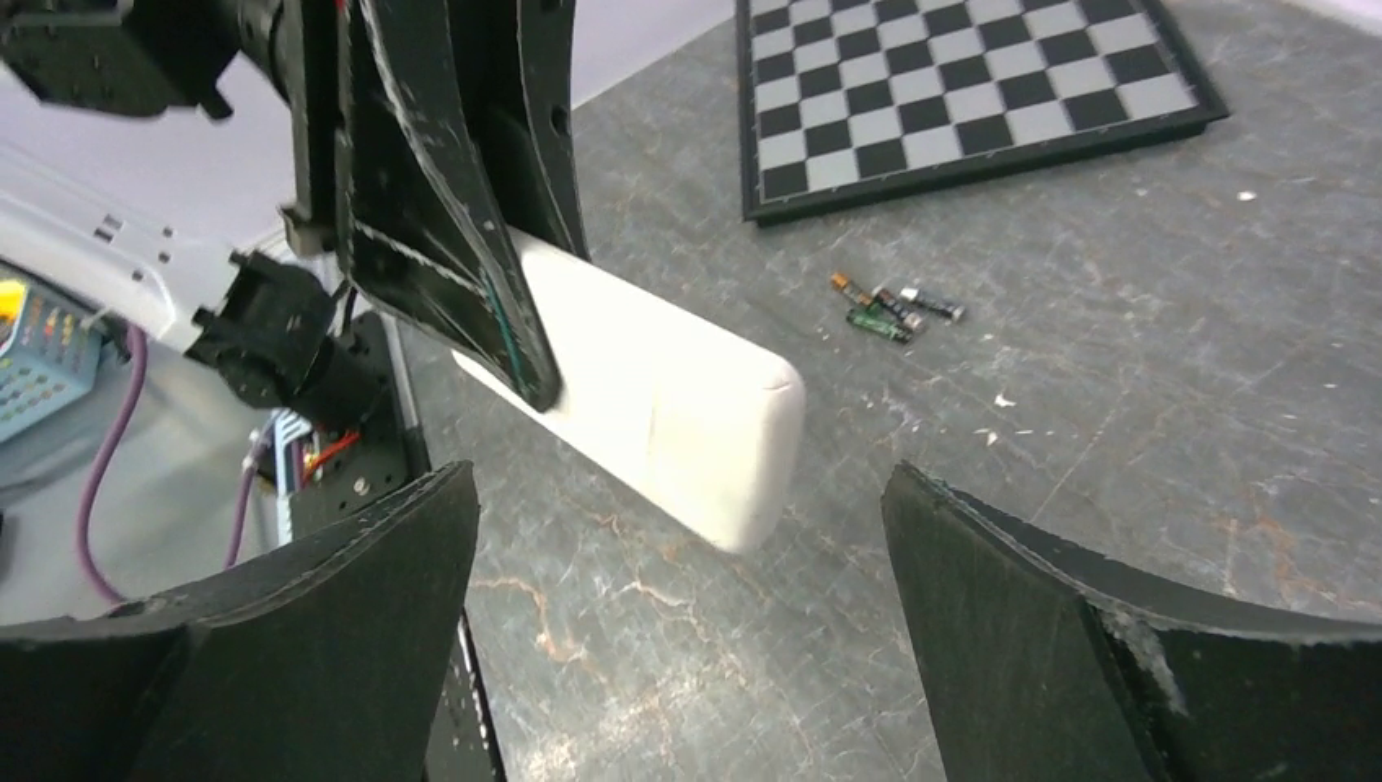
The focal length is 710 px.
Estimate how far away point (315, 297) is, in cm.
48.6
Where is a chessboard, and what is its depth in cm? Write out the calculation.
Position in the image: (908, 96)
Opposite edges: (741, 111), (1219, 96)
Size in pixels = √((1219 - 741)² + (111 - 96)²) = 478 px
Actual size ≈ 32.9 cm
Depth = focal length × actual size / size in pixels = 710 × 32.9 / 478 = 48.9 cm
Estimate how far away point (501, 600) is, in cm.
44.4
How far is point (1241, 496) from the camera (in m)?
0.345
